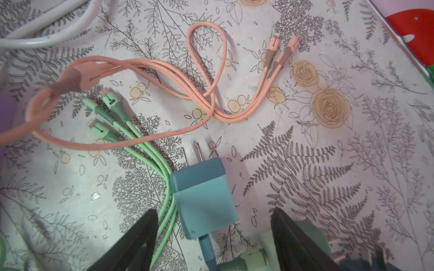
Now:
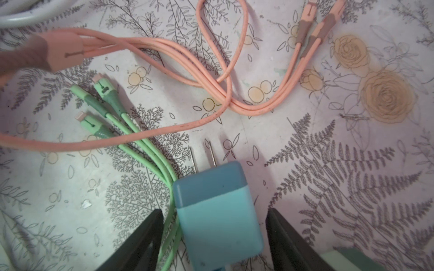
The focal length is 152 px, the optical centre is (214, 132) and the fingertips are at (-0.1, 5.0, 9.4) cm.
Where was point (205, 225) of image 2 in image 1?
[194, 204]
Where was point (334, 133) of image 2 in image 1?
[292, 135]
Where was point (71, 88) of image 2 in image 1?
[82, 100]
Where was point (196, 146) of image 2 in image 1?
[187, 146]
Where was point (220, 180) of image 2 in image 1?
[205, 170]
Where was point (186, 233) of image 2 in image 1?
[180, 210]
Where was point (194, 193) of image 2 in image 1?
[186, 181]
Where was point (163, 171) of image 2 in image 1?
[160, 167]
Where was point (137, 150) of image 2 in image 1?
[139, 151]
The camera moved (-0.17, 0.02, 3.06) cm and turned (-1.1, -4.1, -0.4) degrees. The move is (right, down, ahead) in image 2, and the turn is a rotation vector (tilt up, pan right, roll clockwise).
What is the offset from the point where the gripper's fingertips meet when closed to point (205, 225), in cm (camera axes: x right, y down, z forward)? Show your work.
Match in image 1: (194, 204)
Lens distortion: small
Corrected for the turn = (194, 204) rotated by (1.1, 4.1, 0.4) degrees = (205, 200)
Shift in y = 200 − 225 = -25 px
Pixels from centre = 200 − 132 = 68 px
Depth = (focal length × move down − pixels from centre × move ahead) / shift = (152 × 0.02 − 68 × 3.06) / (-25) = (3.04 − 208.08) / (-25) = -205.04 / (-25) = 8.2 cm
Right of the camera ≈ -0.5 cm
Down from the camera ≈ 4.7 cm
Offset = (right, down, depth) − fingertips = (-0.5, 4.7, 8.2) − (-0.1, 5.0, 9.4) = (-0.4, -0.3, -1.2) cm
Would the fingertips close on that exact spot? yes
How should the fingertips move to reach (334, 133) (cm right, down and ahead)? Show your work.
Match in image 1: (292, 135)
Lens distortion: small
Corrected for the turn = (292, 135) rotated by (1.1, 4.1, 0.4) degrees = (306, 133)
Shift in x = 306 − 334 = -28 px
Pixels from centre = 306 − 214 = 92 px
Depth = (focal length × move right − pixels from centre × move ahead) / shift = (152 × (-0.17) − 92 × 3.06) / (-28) = (-25.84 − 281.52) / (-28) = -307.36 / (-28) = 11.0 cm
Right of the camera = (x − centre x) × depth / focal length = (334 − 214) × 11.0 / 152 = 8.7 cm
Down from the camera = (y − centre y) × depth / focal length = (133 − 132) × 11.0 / 152 = 0.1 cm
Offset = (right, down, depth) − fingertips = (8.7, 0.1, 11.0) − (-0.1, 5.0, 9.4) = (8.8, -4.9, 1.6) cm
Would the fingertips close on that exact spot? no
